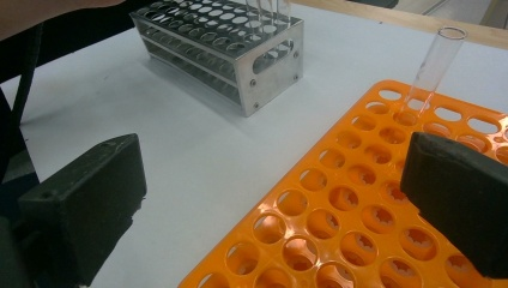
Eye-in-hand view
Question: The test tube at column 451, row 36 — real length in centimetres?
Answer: 7.0

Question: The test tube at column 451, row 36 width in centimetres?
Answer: 1.4

